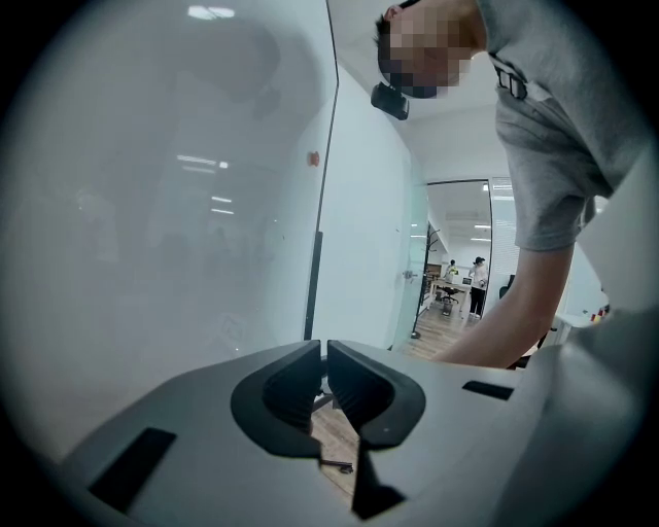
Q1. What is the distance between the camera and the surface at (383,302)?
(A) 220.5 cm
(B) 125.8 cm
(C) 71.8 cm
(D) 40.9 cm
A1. B

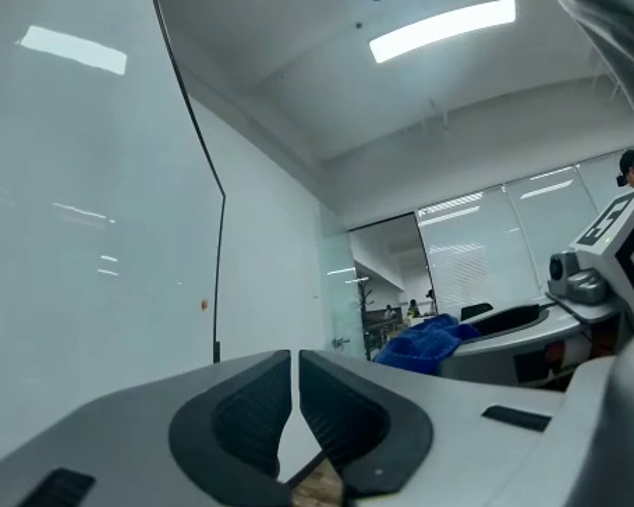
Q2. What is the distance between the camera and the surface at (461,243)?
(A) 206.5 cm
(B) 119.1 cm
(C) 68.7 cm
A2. A

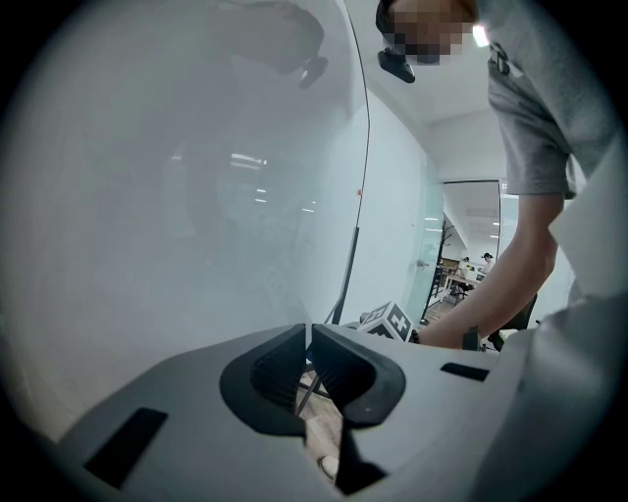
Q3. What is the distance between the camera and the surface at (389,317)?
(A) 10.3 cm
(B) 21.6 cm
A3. B

